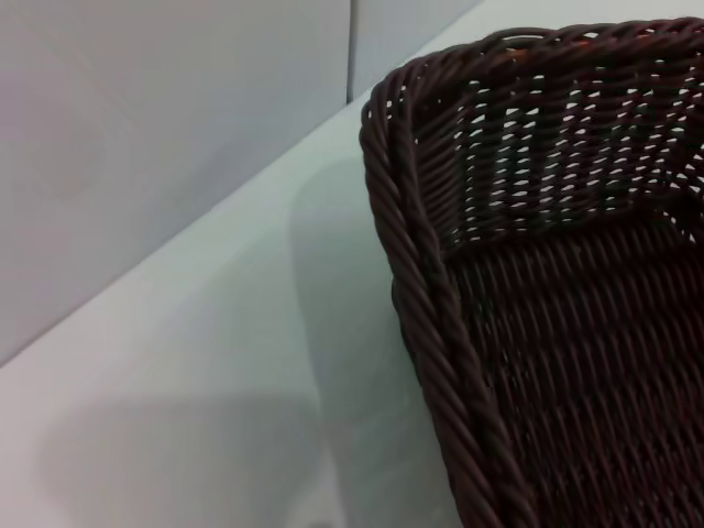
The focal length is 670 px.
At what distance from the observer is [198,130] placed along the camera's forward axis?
0.303m

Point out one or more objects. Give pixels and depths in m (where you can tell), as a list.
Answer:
- basket (571, 287)
- table (219, 362): 0.322 m

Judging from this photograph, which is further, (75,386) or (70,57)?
(75,386)

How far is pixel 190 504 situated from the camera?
292 mm

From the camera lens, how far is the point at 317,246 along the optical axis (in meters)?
0.348

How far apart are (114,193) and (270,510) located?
6.00 inches

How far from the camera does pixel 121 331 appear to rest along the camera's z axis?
0.325 meters

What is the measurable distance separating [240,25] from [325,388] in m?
0.167

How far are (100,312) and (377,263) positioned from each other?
139mm

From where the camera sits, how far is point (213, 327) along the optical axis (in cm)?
32.9

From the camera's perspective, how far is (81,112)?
9.75 inches

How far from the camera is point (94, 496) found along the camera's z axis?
0.957 feet

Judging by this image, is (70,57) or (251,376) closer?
(70,57)

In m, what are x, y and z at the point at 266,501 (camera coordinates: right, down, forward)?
(-0.034, 0.102, 0.294)

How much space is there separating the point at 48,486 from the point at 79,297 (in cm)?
8.5

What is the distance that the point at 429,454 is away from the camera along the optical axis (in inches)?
12.25

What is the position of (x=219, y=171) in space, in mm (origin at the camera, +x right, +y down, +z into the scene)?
(-62, -48, 335)
